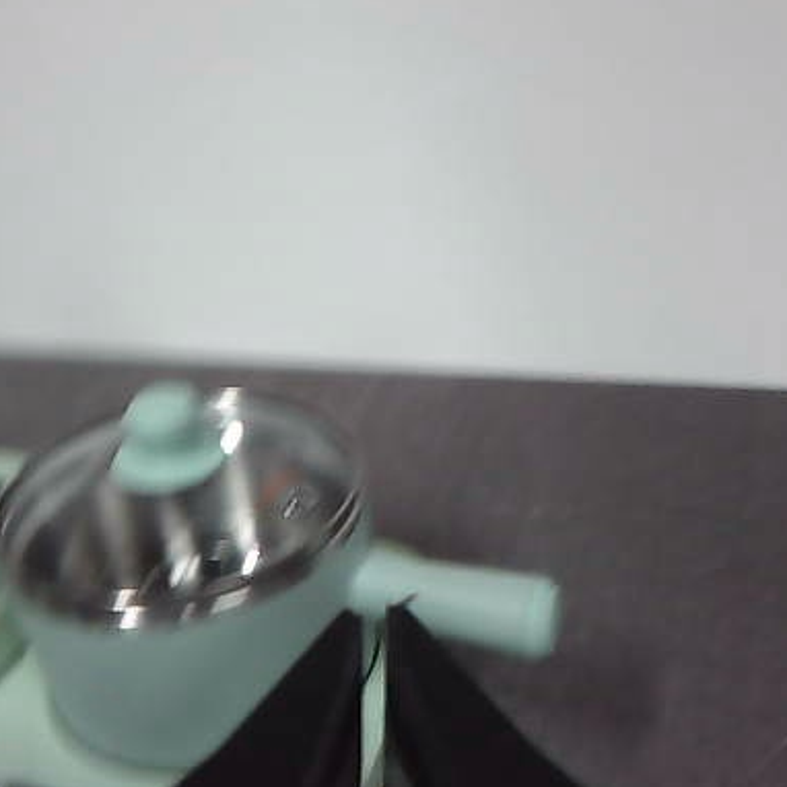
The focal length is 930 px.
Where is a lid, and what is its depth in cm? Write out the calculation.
Pixel: (190, 507)
Opposite edges: (39, 600), (323, 420)
Apparent size = √((323 - 39)² + (600 - 420)²) = 336 px
Real size ≈ 14.4 cm
Depth = focal length × real size / apparent size = 930 × 14.4 / 336 = 39.9 cm
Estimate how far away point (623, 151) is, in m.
0.69
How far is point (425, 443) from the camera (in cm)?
70.3
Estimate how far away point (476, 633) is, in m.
0.36
